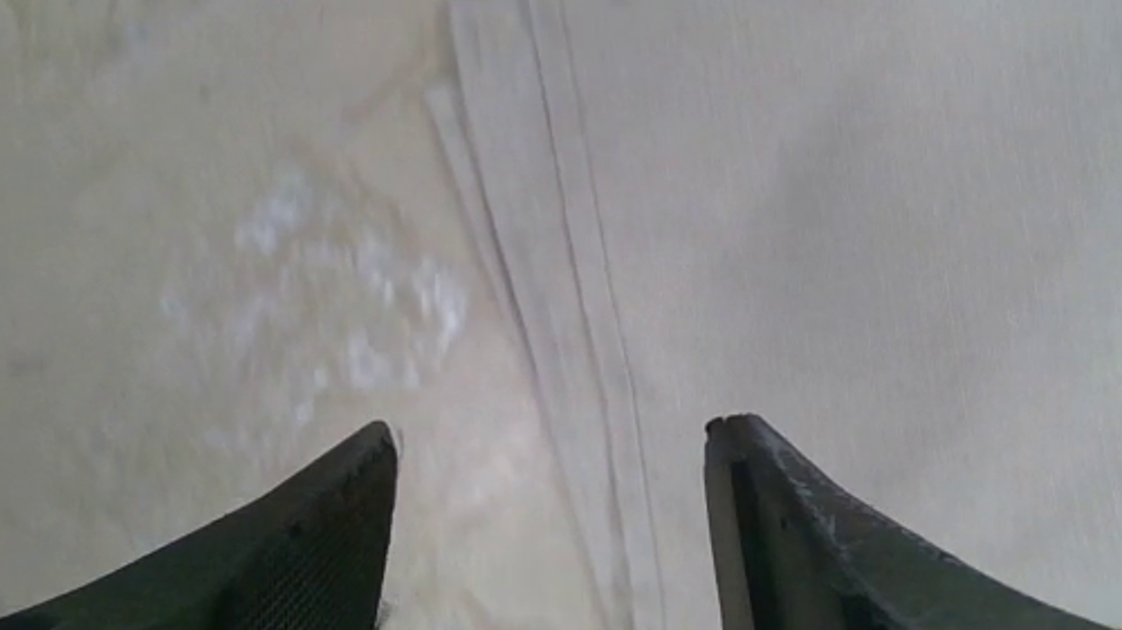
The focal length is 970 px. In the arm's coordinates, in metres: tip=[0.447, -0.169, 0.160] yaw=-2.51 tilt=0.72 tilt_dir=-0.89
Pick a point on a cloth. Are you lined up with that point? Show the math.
Cloth: pixel (907, 97)
Spot straight below the gripper: (605, 303)
Error right in the picture ≈ 0.090 m
Error up in the picture ≈ 0.063 m
Picture right, in the arm's axes = (cos(yaw), sin(yaw)) = (cos(-2.51), sin(-2.51)) = (-0.807, -0.590)
Picture up, in the arm's axes = (-sin(yaw), cos(yaw)) = (0.590, -0.807)
Move = error right × picture right + error up × picture up = 0.090 × (-0.807, -0.590) + 0.063 × (0.590, -0.807) = (-0.035, -0.104) m
Goal = tip + move = (0.447, -0.169) + (-0.035, -0.104) = (0.412, -0.273) m
Length of the move = √((-0.035)² + (-0.104)²) = 0.110 m
Lined up (within 0.02 m)? 0.110 ≥ 0.02, so no
